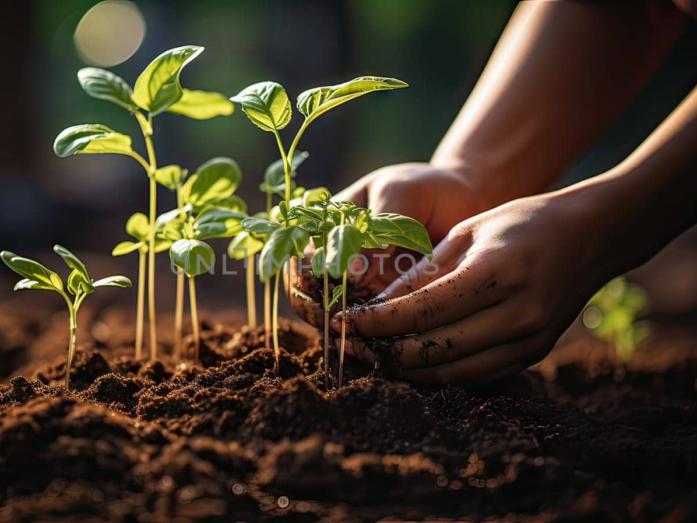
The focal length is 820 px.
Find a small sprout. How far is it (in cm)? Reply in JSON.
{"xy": [104, 138], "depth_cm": 42.1}
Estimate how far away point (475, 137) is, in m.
0.563
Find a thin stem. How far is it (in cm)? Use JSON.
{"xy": [151, 244], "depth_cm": 46.0}
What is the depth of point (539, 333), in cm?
41.7
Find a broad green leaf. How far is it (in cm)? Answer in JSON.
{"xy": [342, 94], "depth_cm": 38.2}
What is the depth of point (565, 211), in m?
0.414
